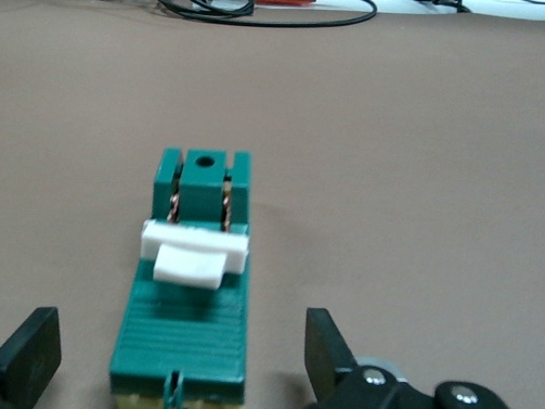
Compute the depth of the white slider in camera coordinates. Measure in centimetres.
14.6
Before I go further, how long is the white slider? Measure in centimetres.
3.7
